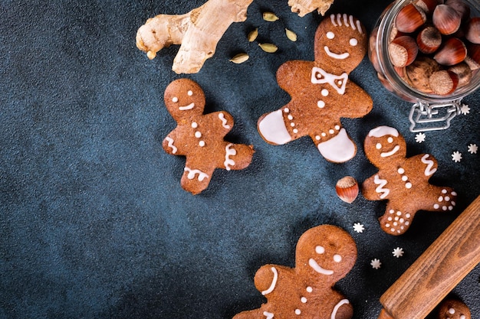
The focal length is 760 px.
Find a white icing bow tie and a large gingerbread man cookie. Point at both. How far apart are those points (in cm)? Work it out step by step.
White icing bow tie: at (329, 79), depth ≈ 56.1 cm
Large gingerbread man cookie: at (322, 92), depth ≈ 56.2 cm
Gap in the image plane ≈ 1.1 cm
Depth gap = 56.2 - 56.1 = 0.1 cm
Straight-line distance = √(gap in the image plane² + depth gap²) = √(1.1² + 0.1²) = 1.1 cm
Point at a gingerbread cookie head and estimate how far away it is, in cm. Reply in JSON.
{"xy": [325, 253], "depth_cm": 56.4}
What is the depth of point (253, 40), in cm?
57.3
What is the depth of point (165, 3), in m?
0.57
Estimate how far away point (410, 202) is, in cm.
56.7
